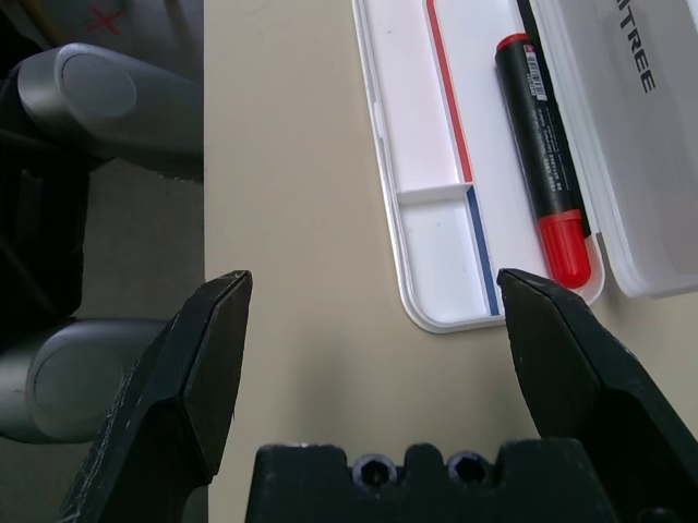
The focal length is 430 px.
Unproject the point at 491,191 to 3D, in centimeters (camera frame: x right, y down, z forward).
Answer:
(7.0, -3.3, 20.2)

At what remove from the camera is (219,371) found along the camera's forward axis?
93 mm

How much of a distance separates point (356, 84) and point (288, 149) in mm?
50

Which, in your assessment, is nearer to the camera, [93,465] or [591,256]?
[93,465]

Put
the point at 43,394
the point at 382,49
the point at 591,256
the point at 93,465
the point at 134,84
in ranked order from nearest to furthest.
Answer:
the point at 93,465 < the point at 591,256 < the point at 382,49 < the point at 43,394 < the point at 134,84

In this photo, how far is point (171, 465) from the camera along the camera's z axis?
7.7 cm

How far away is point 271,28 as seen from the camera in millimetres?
229

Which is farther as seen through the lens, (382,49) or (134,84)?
(134,84)

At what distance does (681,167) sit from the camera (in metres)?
0.130

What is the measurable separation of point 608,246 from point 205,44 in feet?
0.718

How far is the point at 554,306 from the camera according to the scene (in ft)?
0.311

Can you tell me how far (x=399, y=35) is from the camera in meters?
0.225

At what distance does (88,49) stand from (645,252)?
41.6 centimetres

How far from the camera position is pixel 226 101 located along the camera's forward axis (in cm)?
21.9

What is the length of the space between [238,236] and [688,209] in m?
0.170

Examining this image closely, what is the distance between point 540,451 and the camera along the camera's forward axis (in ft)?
0.204

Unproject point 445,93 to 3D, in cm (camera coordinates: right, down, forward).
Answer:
(5.2, -8.4, 21.5)

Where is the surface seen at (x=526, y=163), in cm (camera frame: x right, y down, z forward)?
(8.5, -4.5, 19.9)

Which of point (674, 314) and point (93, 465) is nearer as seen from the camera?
point (93, 465)

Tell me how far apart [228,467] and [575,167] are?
20.0 cm

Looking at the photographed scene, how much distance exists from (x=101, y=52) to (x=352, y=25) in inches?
9.95

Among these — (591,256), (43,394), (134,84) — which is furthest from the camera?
(134,84)

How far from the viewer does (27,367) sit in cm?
29.2
